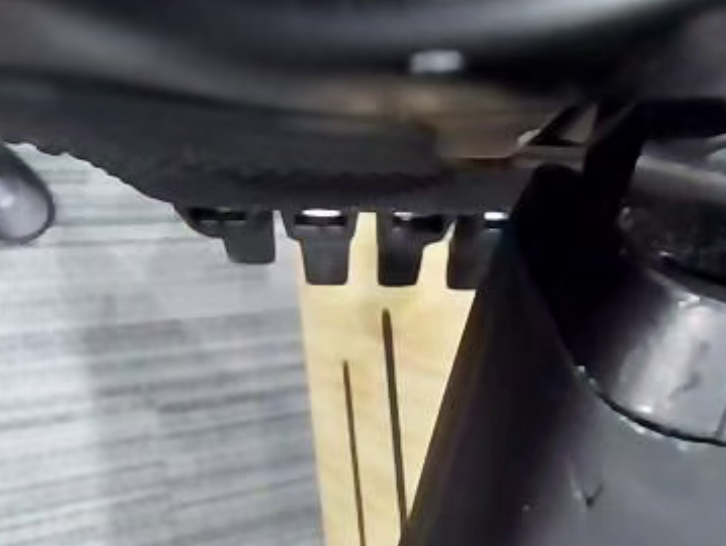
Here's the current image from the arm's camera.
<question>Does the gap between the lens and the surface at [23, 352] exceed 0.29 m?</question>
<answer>Yes</answer>
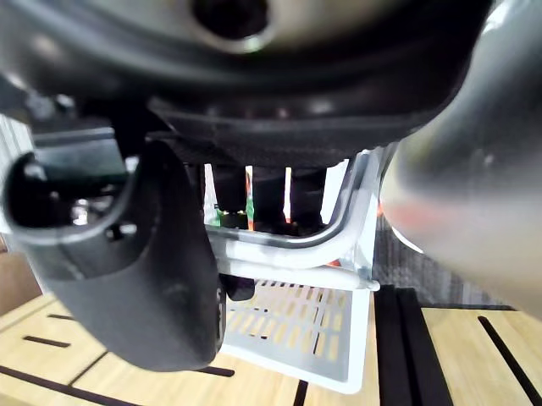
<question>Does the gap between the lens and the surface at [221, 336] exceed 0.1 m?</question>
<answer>No</answer>
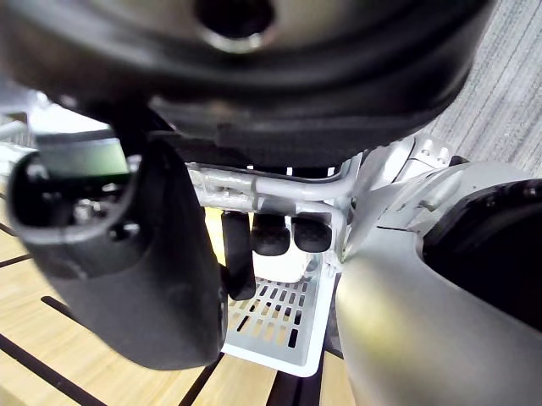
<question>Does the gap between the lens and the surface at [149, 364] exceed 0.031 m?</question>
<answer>Yes</answer>
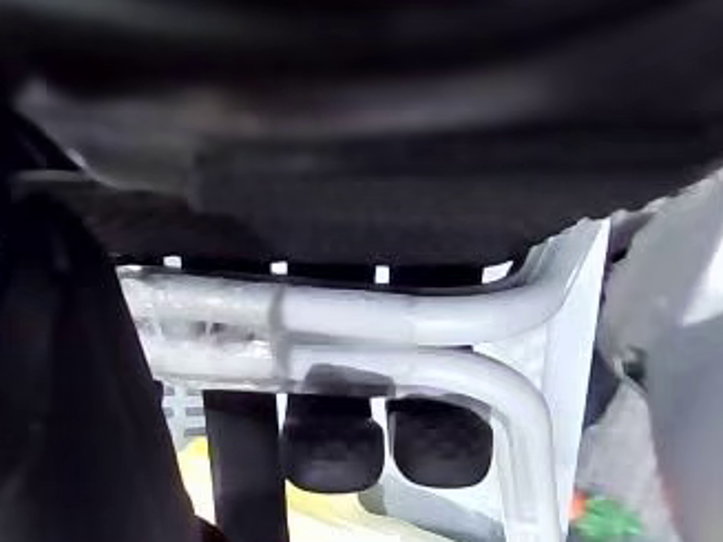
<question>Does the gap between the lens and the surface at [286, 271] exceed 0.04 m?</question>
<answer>Yes</answer>
